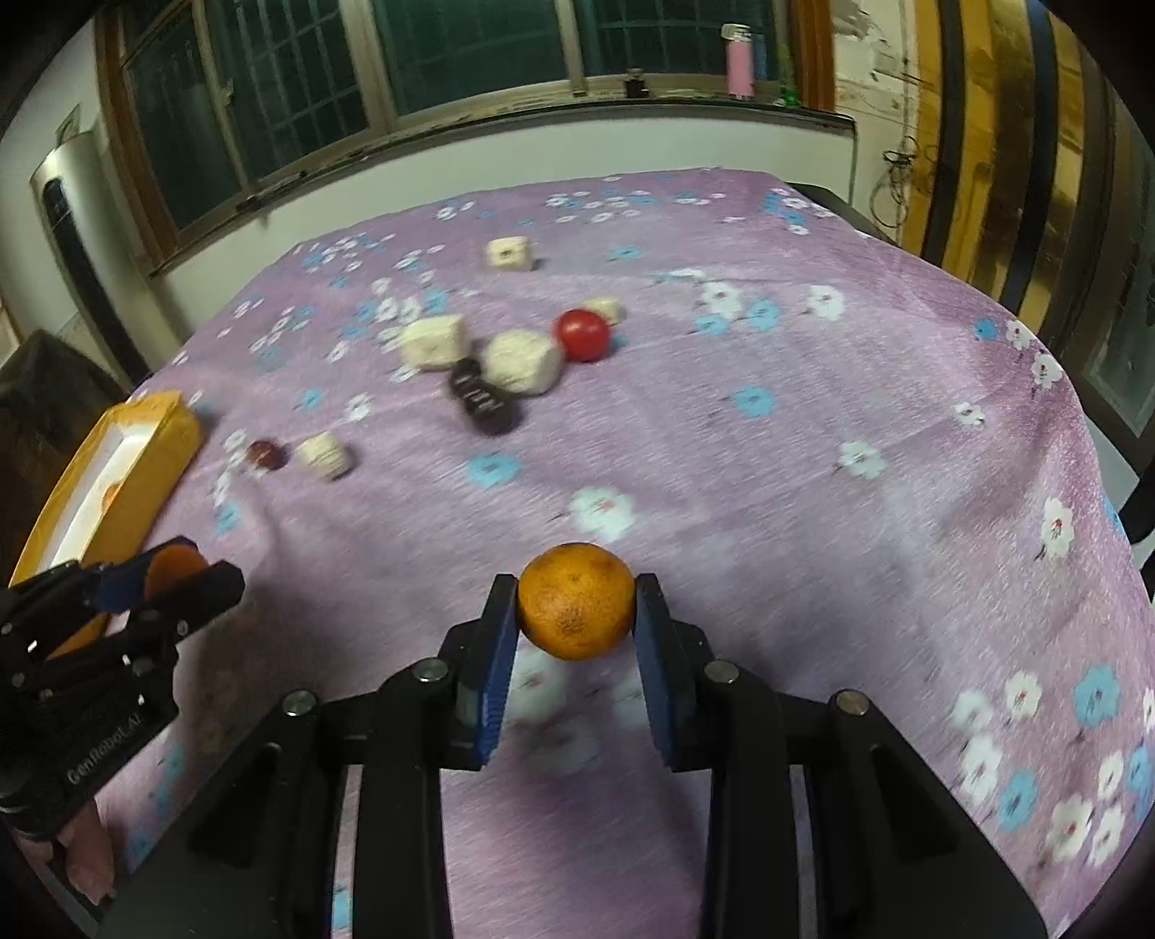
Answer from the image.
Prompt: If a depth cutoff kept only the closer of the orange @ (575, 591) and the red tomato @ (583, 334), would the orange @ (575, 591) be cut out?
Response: No

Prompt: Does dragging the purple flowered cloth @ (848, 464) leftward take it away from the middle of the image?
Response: No

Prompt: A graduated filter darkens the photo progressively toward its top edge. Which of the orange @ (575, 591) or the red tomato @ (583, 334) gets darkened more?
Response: The red tomato

